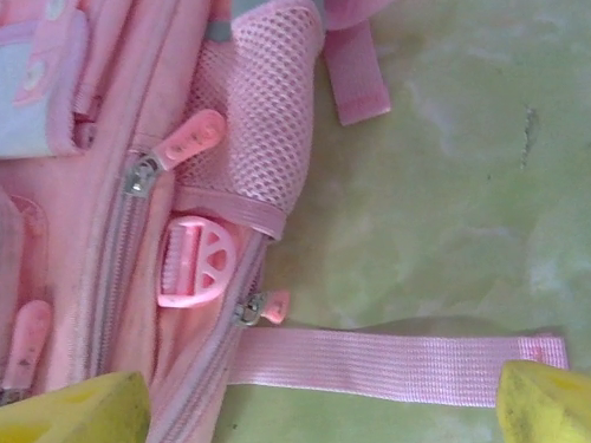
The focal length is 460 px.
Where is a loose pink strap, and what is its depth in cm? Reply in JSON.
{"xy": [393, 365], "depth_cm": 19.1}
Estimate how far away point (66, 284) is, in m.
0.166
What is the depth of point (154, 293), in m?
0.166
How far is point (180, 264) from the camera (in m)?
0.166
